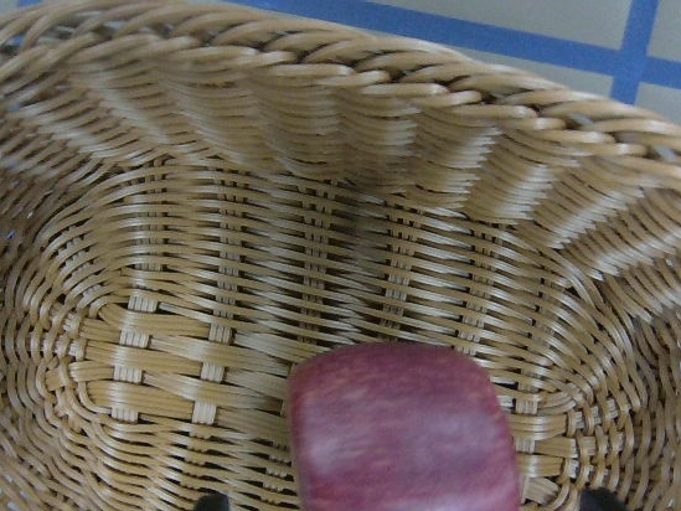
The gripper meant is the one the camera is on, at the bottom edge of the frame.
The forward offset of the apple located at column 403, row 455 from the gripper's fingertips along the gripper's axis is 1.2 centimeters.
